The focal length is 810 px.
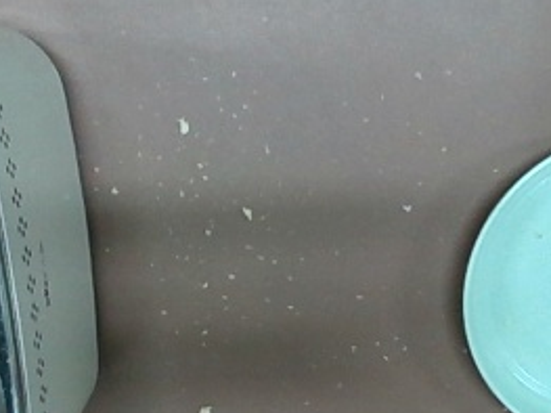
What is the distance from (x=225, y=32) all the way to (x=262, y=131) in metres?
0.063

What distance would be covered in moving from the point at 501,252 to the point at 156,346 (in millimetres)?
224

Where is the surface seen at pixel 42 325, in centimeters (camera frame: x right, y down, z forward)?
(-11.0, 5.6, 37.4)

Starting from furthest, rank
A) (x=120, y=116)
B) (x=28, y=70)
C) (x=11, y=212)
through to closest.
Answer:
(x=120, y=116), (x=28, y=70), (x=11, y=212)

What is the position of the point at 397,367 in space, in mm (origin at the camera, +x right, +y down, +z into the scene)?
(78, 104, 524)

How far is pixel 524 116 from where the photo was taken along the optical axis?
50.0 cm

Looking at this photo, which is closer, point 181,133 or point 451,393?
point 181,133

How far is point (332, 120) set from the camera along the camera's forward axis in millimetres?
497

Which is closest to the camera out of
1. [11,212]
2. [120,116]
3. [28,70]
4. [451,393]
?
[11,212]

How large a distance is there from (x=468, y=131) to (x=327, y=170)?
88 mm

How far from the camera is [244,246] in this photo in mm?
508

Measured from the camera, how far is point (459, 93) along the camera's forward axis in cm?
49.6

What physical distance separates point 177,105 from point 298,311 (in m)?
0.149

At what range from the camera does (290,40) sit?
48.8 centimetres

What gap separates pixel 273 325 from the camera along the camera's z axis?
517mm

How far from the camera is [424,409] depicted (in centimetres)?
53.0

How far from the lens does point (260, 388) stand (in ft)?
1.719

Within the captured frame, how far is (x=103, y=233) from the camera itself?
503 mm

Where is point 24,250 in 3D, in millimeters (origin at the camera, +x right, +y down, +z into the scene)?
(-111, 19, 353)

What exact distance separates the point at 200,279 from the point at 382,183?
12.8cm

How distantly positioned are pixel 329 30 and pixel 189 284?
0.177 metres

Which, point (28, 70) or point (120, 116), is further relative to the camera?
point (120, 116)
